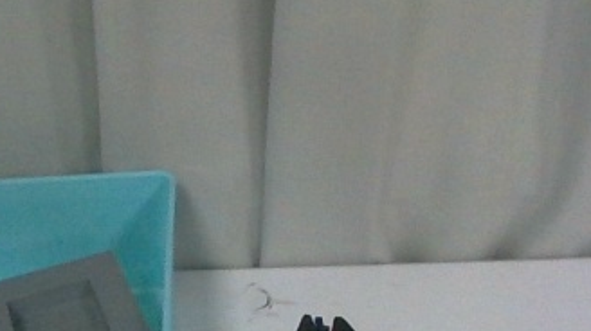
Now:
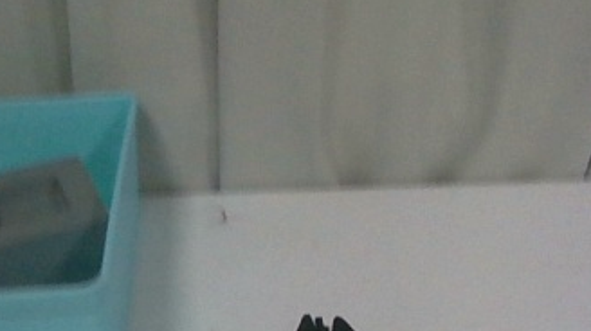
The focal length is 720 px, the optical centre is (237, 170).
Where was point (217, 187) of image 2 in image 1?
[257, 264]
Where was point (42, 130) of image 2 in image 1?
[68, 209]
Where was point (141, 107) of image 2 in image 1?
[180, 184]
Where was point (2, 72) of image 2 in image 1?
[23, 146]
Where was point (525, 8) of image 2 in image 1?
out of view
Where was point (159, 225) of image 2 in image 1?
[197, 312]
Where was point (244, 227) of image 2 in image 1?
[291, 315]
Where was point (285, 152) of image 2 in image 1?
[336, 227]
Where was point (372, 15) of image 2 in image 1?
[443, 87]
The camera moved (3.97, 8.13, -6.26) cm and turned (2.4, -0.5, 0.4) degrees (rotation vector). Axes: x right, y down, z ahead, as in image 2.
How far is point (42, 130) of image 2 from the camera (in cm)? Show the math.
Same point in image 1: (68, 209)
Lens distortion: small
Without the rotation = (68, 209) rotated by (-2.4, 0.5, -0.4) degrees = (74, 240)
Shift in y = 240 − 130 = 110 px
Pixels from centre = 240 − 170 = 70 px
Depth = (focal length × move down − pixels from centre × move ahead) / shift = (720 × 8.13 − 70 × (-6.26)) / 110 = (5853.6 − (-438.2)) / 110 = 6291.8 / 110 = 57.2 cm
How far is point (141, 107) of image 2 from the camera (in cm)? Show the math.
Same point in image 1: (180, 184)
Lens distortion: small
Without the rotation = (180, 184) rotated by (-2.4, 0.5, -0.4) degrees = (186, 215)
Shift in y = 215 − 107 = 108 px
Pixels from centre = 215 − 170 = 45 px
Depth = (focal length × move down − pixels from centre × move ahead) / shift = (720 × 8.13 − 45 × (-6.26)) / 108 = (5853.6 − (-281.7)) / 108 = 6135.3 / 108 = 56.8 cm
